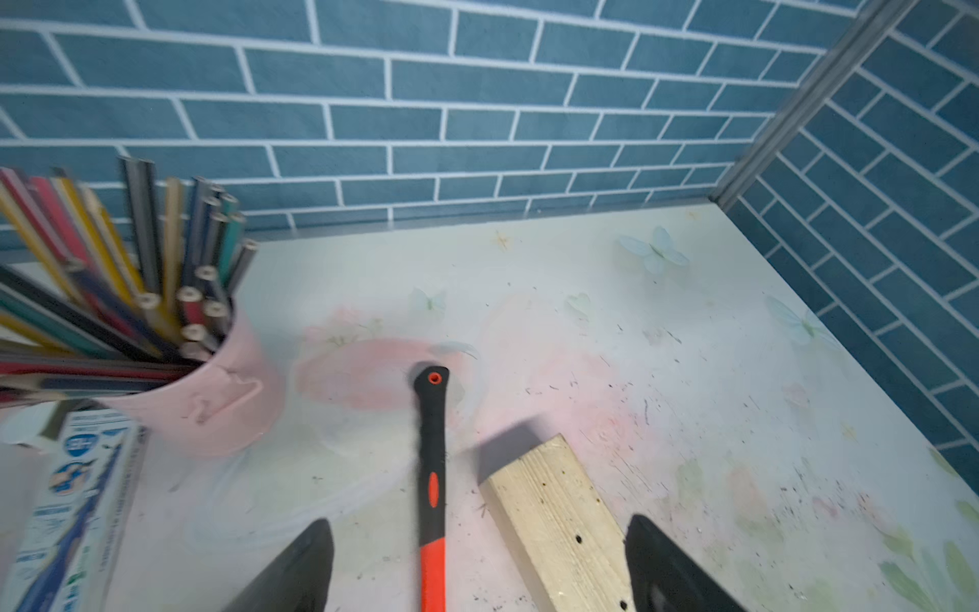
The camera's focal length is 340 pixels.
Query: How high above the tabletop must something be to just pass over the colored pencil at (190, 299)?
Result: 0.147 m
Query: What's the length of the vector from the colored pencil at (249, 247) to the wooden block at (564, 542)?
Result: 0.287 m
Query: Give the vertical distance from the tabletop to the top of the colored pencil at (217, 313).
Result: 0.138 m
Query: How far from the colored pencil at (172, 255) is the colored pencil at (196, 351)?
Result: 0.056 m
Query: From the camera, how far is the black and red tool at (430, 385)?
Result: 0.326 m
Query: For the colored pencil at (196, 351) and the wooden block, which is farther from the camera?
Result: The wooden block
